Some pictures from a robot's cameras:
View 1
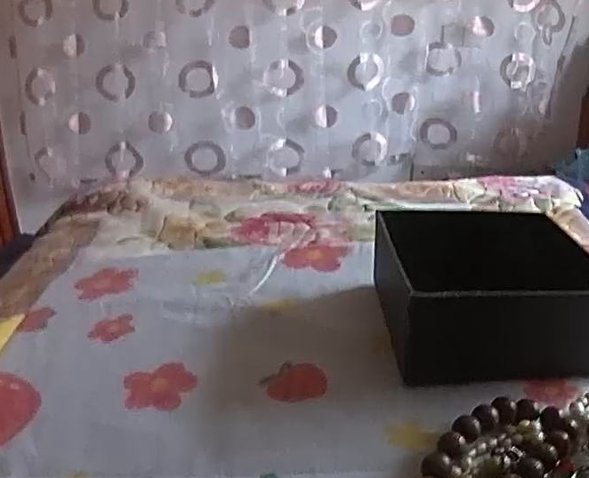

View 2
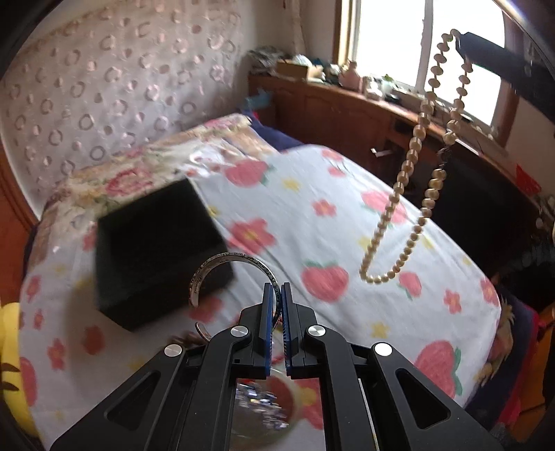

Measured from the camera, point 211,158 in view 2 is 0.90 m away.
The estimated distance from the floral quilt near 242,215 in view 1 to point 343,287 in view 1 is 0.94 m.
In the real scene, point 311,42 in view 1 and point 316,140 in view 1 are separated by 0.40 m, point to point.
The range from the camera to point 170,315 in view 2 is 0.18 m.
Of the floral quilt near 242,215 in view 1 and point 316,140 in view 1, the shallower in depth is the floral quilt near 242,215 in view 1.
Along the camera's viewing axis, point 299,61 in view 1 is 2.06 m out.
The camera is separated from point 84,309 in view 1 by 0.39 m.
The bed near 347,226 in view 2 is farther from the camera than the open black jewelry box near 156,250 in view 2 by 0.04 m.
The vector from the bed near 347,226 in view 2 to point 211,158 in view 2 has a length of 0.82 m.
